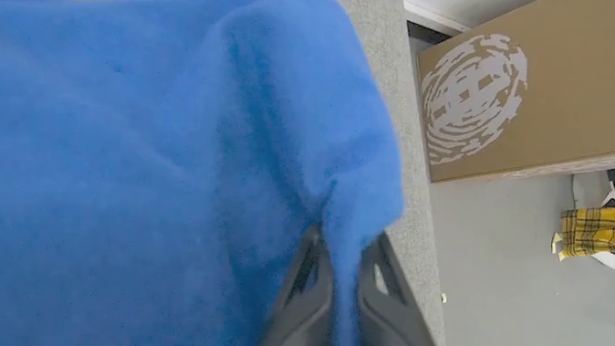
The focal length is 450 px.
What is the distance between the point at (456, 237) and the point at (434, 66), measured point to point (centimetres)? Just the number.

31.6

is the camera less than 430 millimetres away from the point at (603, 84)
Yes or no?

no

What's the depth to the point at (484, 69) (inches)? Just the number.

27.9

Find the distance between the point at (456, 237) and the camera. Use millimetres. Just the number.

817

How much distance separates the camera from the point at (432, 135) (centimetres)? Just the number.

77.3

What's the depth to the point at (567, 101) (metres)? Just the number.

0.621

